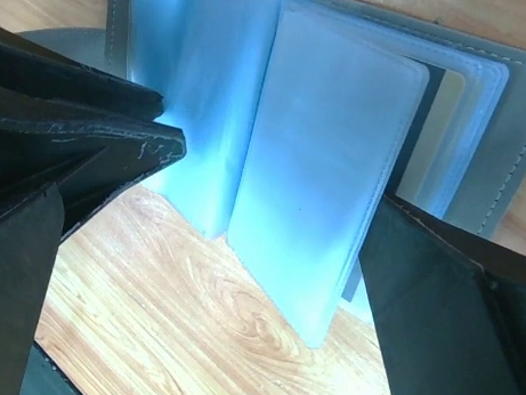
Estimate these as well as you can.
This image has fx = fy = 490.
[request] What is the distance that the fingertips are from the credit cards at <431, 119> in inches? Just the number.
[reply] 3
